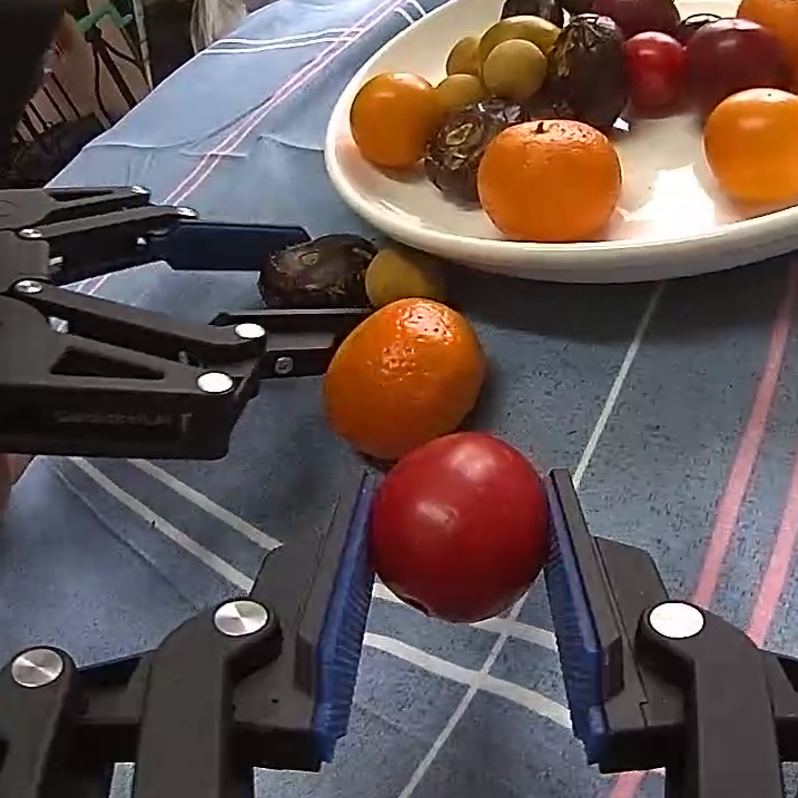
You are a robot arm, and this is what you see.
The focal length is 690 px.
1. If the red tomato @ [459, 515] were moved to exactly where the small yellow fruit @ [397, 275] is, would it look bigger in the photo?
No.
2. In image coordinates where y increases downward, which object has the smaller y value: the red tomato @ [459, 515] or the small yellow fruit @ [397, 275]?
The small yellow fruit.
